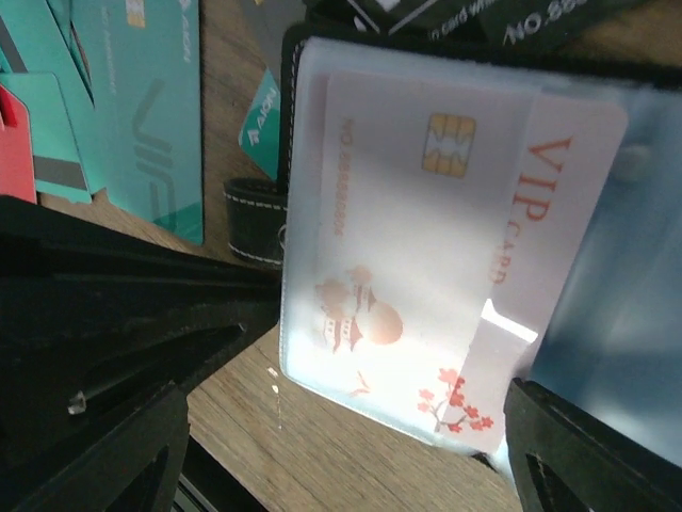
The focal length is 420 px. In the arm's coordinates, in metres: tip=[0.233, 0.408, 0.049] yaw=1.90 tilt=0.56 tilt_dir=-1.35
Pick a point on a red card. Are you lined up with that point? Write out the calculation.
Red card: pixel (17, 181)
Spot straight below the gripper: (381, 366)
Offset right in the image ≈ -0.219 m
Offset up in the image ≈ 0.024 m
Image right, in the arm's axes = (cos(yaw), sin(yaw)) = (cos(1.90), sin(1.90)) = (-0.323, 0.946)
Image up, in the arm's axes = (-sin(yaw), cos(yaw)) = (-0.946, -0.323)
Move = offset right × image right + offset up × image up = -0.219 × (-0.323, 0.946) + 0.024 × (-0.946, -0.323) = (0.048, -0.215) m
Goal = tip + move = (0.233, 0.408) + (0.048, -0.215) = (0.281, 0.193) m
Distance to move = √(0.048² + (-0.215)²) = 0.220 m
Lined up (within 0.02 m)? 0.220 ≥ 0.02, so no
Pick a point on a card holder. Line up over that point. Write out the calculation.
Card holder: pixel (593, 122)
Spot straight below the gripper: (381, 366)
Offset right in the image ≈ 0.036 m
Offset up in the image ≈ 0.063 m
Image right, in the arm's axes = (cos(yaw), sin(yaw)) = (cos(1.90), sin(1.90)) = (-0.323, 0.946)
Image up, in the arm's axes = (-sin(yaw), cos(yaw)) = (-0.946, -0.323)
Move = offset right × image right + offset up × image up = 0.036 × (-0.323, 0.946) + 0.063 × (-0.946, -0.323) = (-0.071, 0.014) m
Goal = tip + move = (0.233, 0.408) + (-0.071, 0.014) = (0.162, 0.422) m
Distance to move = √((-0.071)² + 0.014²) = 0.072 m
Lined up to begin with (within 0.02 m)? 0.072 ≥ 0.02, so no
